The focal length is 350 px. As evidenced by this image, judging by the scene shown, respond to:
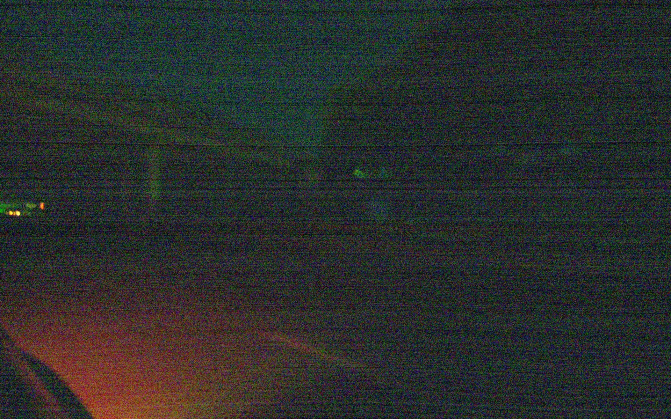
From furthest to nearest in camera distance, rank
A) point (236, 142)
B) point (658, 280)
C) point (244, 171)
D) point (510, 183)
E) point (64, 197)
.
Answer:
1. point (64, 197)
2. point (244, 171)
3. point (510, 183)
4. point (236, 142)
5. point (658, 280)

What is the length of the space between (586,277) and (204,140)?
2369 cm

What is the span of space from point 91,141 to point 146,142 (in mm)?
3136

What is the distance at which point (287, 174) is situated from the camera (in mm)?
38663

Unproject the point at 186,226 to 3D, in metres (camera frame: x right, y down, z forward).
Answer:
(-6.77, 0.82, 16.34)

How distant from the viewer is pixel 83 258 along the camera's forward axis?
39.1ft

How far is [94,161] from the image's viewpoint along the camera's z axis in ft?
90.8

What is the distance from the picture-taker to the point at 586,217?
22.1 metres

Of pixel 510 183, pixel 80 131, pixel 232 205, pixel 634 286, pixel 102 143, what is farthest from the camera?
pixel 232 205

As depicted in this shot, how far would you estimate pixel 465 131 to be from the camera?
2268 centimetres

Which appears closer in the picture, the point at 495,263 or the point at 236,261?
the point at 495,263

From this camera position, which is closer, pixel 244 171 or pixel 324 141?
pixel 324 141

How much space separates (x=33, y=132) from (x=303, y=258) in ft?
62.7

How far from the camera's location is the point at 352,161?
1242 inches

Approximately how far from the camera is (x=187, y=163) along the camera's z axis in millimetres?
30050

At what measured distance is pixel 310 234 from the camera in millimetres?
11781

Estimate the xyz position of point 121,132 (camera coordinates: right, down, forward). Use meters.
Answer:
(-12.00, -4.24, 20.04)

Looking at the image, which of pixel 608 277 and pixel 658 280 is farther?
pixel 608 277

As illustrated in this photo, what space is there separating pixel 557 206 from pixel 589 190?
5273 millimetres

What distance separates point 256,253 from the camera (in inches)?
475

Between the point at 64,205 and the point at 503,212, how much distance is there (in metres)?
45.8

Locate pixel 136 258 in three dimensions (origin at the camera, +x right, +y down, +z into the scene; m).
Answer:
(-6.38, 1.62, 11.46)

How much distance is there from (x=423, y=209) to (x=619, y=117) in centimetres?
1507
